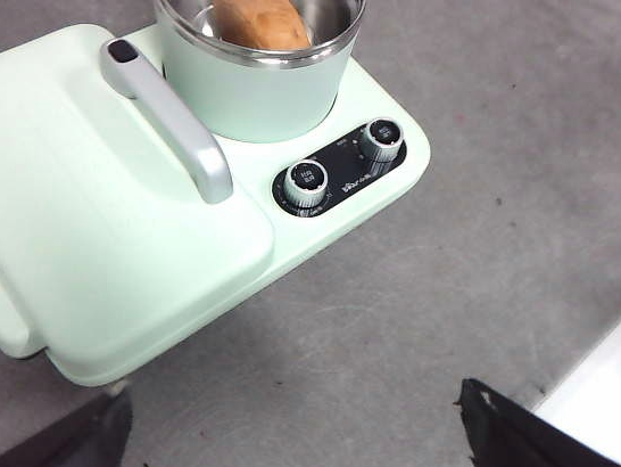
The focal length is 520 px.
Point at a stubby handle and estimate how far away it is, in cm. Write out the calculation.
Pixel: (127, 71)
Opposite edges: (106, 42), (230, 194)
Span in pixels = sqrt((230 - 106)**2 + (194 - 42)**2) = 196 px
Actual span ~ 13.6 cm
Distance = focal length * actual span / span in pixels = 520 * 13.6 / 196 = 36.1 cm
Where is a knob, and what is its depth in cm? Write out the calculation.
Pixel: (307, 179)
Opposite edges: (305, 160), (305, 207)
Span in pixels = 207 - 160 = 47 px
Actual span ~ 3.8 cm
Distance = focal length * actual span / span in pixels = 520 * 3.8 / 47 = 42.0 cm
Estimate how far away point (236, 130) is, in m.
0.413
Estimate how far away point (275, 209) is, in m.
0.401
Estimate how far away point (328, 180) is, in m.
0.415
